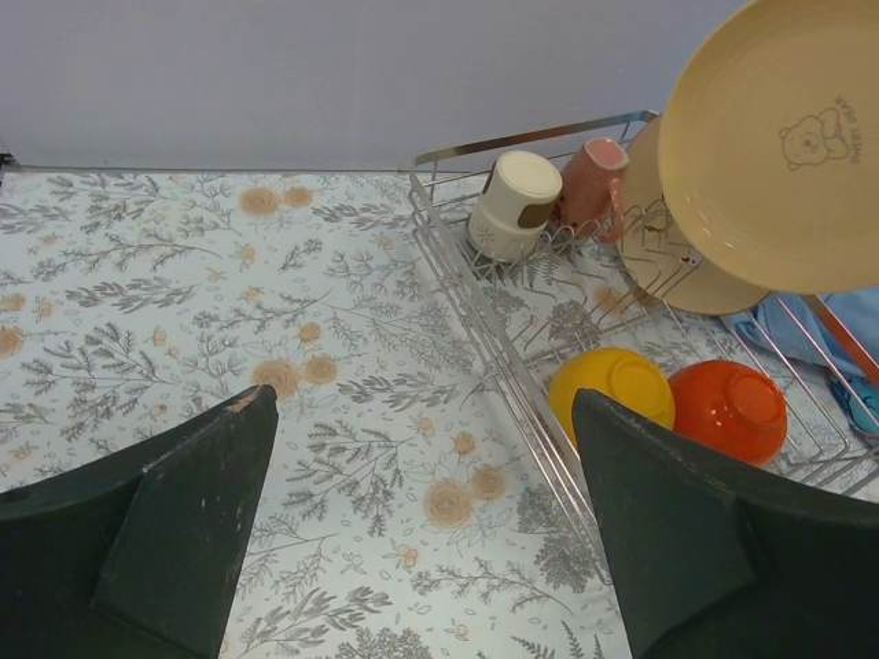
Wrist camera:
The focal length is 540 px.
Of the yellow bowl near column 621, row 374 and the red bowl near column 731, row 408, the one closer to the gripper's fingertips is the yellow bowl.
From the fingertips, the distance to the cream plate near column 771, row 131 comes to 365 millimetres.
